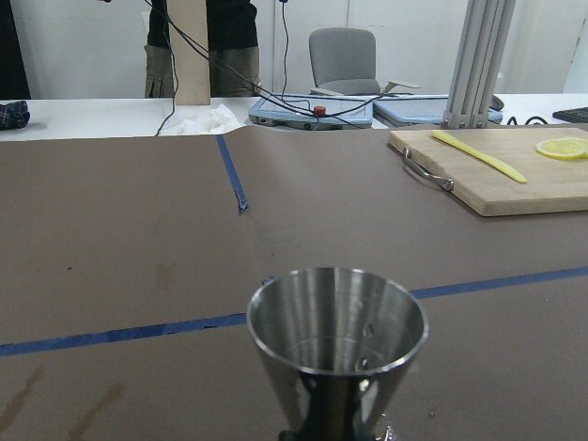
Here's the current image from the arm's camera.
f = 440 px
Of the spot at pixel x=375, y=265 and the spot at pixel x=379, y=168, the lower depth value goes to the spot at pixel x=375, y=265.
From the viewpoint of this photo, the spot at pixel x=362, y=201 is 46.0 centimetres away.
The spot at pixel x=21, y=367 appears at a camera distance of 24.7 centimetres.
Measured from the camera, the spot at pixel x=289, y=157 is 56.9 centimetres away.
